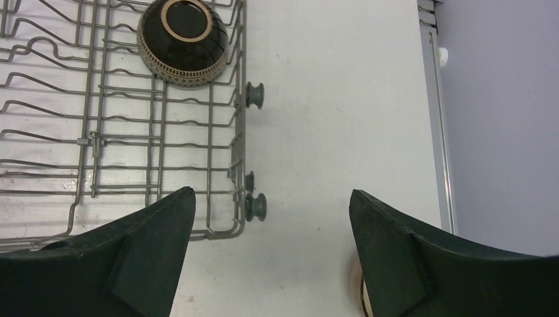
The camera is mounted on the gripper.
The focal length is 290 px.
Along the approach axis only, how far from the fingertips to the dish rack located at (115, 137)? (Unit: centimeters) Round it. 15 cm.
does the gripper need to shift right to line up with the dark bowl located at (183, 42)
True or false? False.
How far is the dish rack located at (115, 137) laterally from where the fingertips are? (Unit: centimeters) Round it. Left 19 cm.
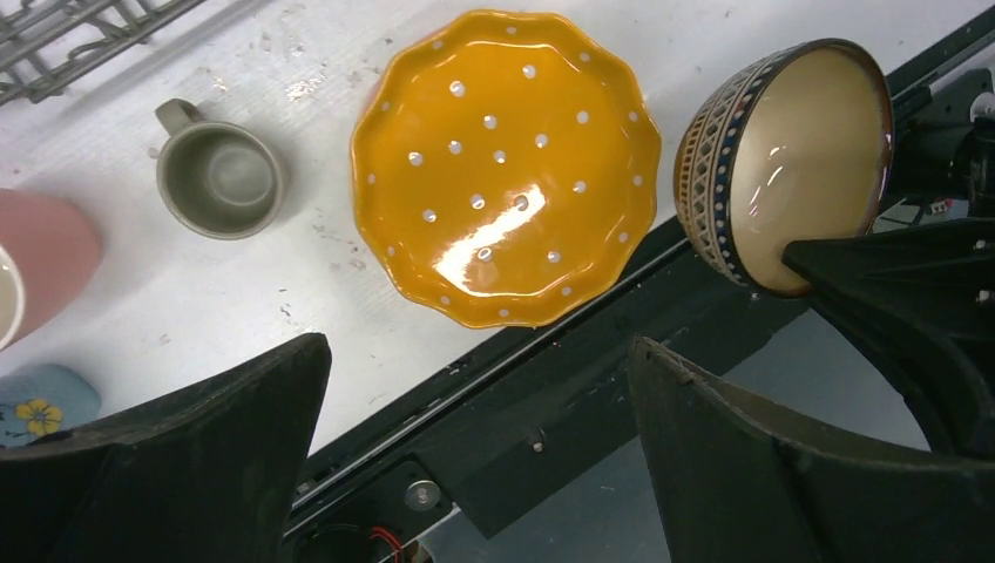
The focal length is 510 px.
Along the approach axis only, how far from the fingertips to the terracotta bowl located at (782, 163)? (Unit: centimeters) Round it. 13 cm.
does the gripper need to shift right to line up with the terracotta bowl located at (782, 163)
True or false? True.
How far is the grey-green cup located at (222, 173) laterally from where the fingertips are? (Unit: centimeters) Round it. Left 17 cm.
